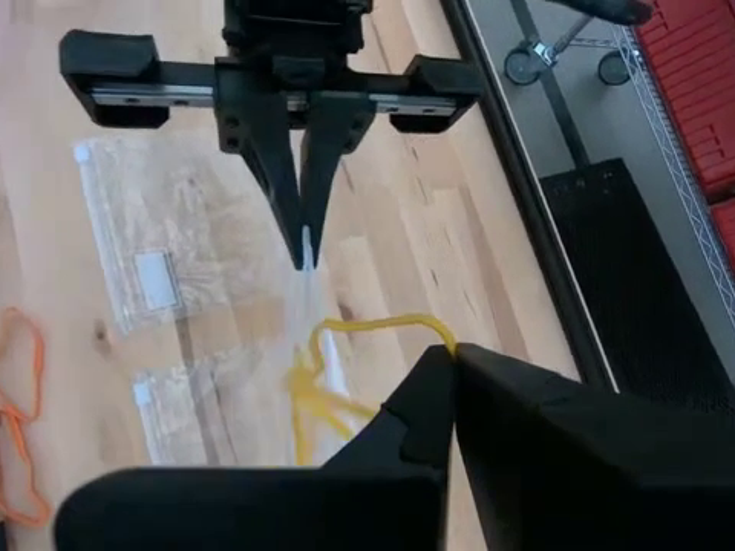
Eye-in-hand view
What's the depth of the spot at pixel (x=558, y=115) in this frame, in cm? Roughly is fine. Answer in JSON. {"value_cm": 161}
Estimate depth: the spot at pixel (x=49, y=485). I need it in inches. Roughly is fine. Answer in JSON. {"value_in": 13}
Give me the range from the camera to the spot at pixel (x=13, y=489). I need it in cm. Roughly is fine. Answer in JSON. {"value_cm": 33}
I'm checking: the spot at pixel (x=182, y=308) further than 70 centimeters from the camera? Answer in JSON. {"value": false}
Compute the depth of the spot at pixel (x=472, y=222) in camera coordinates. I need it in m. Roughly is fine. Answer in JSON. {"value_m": 0.50}
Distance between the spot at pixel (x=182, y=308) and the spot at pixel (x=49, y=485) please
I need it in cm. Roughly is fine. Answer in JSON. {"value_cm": 14}
